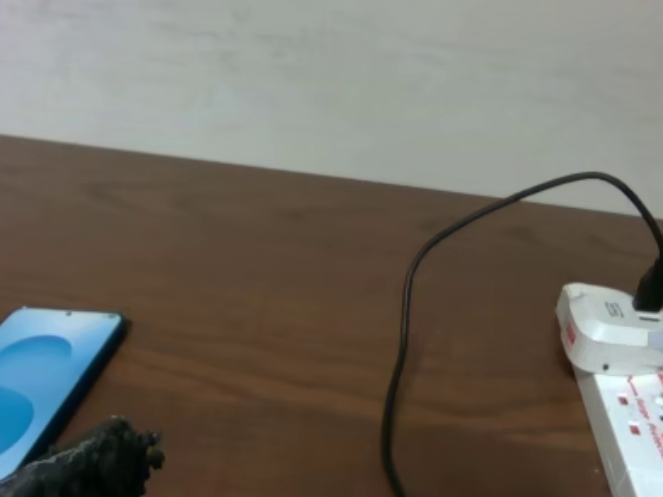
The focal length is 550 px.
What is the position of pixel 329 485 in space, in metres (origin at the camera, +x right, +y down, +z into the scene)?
(0.000, 0.123, 0.285)

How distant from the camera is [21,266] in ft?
1.49

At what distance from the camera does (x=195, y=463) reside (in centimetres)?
29.7

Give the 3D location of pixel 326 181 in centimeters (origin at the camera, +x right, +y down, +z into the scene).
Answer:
(-0.4, -7.5, 62.2)

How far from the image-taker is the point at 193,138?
643 millimetres

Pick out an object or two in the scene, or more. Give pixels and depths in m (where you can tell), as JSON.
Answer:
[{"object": "cable", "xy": [404, 351]}, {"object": "socket", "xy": [636, 421], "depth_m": 0.290}, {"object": "black plug", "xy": [653, 285], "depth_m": 0.318}]

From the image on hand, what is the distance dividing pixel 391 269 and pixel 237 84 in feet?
0.90

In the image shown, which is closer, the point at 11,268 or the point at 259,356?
the point at 259,356

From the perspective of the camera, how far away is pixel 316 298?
1.410 feet

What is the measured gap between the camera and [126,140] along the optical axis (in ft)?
2.17

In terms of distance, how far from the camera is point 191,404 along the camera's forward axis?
1.092ft

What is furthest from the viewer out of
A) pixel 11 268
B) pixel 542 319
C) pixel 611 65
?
pixel 611 65

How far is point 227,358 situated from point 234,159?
0.33 metres

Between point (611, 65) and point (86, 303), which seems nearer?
point (86, 303)

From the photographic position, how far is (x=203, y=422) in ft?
1.05

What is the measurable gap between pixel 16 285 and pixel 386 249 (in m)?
0.29

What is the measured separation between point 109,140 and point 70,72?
0.260ft

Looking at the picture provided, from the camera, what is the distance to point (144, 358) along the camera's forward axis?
368 millimetres
